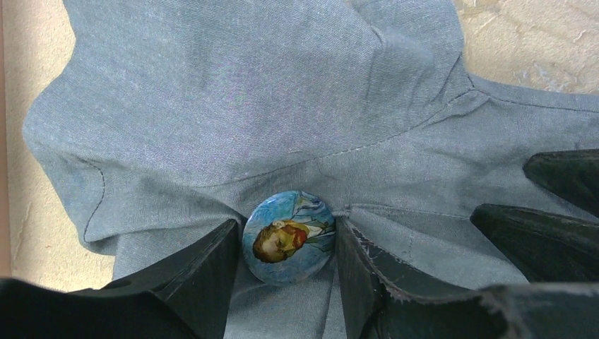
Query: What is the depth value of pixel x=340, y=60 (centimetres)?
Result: 12.6 centimetres
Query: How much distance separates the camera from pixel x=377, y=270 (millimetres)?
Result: 84 millimetres
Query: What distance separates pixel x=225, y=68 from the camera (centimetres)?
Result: 13.2 centimetres
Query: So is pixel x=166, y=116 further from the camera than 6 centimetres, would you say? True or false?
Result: True
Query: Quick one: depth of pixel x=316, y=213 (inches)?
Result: 5.3 inches
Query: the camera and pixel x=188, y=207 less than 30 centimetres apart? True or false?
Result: True
